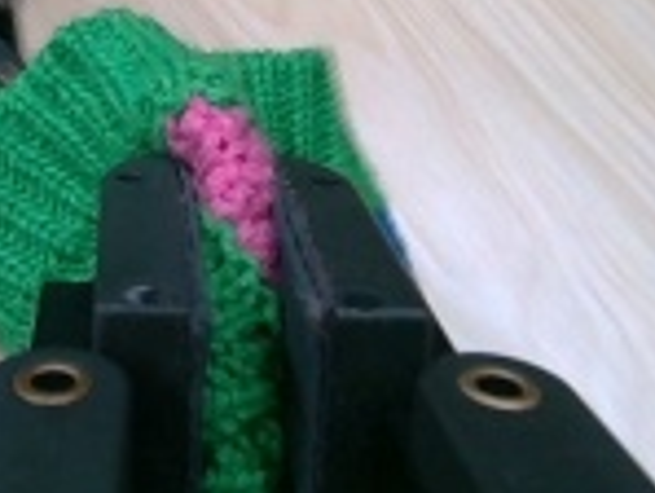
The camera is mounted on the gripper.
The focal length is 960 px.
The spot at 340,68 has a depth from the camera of 0.322 m.
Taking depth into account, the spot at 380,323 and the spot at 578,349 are 0.199 m apart.
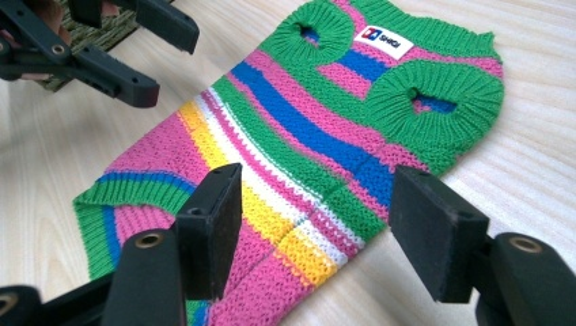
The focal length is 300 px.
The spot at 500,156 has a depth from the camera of 0.139 m.
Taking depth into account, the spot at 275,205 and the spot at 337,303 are 0.056 m apart.
